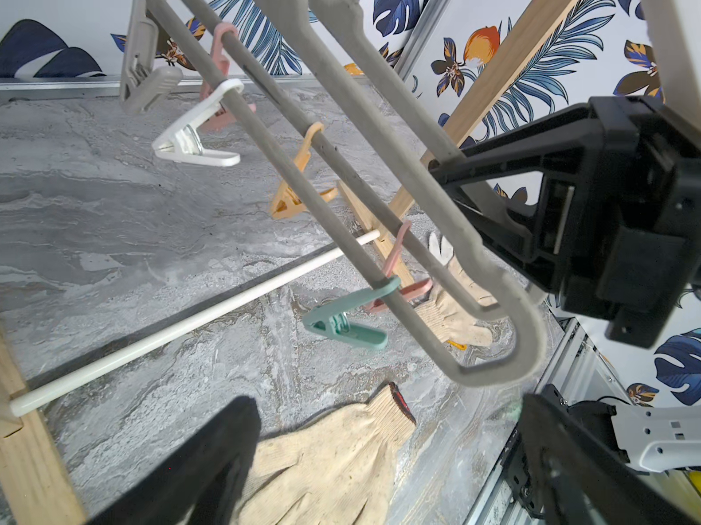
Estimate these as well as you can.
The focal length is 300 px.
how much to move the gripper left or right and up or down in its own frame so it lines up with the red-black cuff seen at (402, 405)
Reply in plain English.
The in-plane displacement from the gripper axis to the red-black cuff seen at (402, 405) amounts to 14 millimeters right and 278 millimeters down.
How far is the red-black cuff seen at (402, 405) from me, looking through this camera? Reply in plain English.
I'd estimate 406 millimeters.
